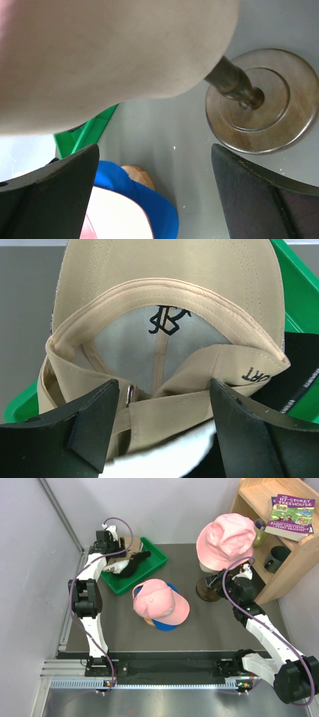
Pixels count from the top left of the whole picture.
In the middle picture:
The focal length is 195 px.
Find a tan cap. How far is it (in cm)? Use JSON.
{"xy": [164, 298], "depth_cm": 16.8}
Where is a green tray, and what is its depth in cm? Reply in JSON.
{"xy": [299, 294], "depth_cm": 24.3}
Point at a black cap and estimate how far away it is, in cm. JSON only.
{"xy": [299, 389], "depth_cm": 14.0}
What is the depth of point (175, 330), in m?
0.198
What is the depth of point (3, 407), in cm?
26.5
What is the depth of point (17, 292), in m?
0.272
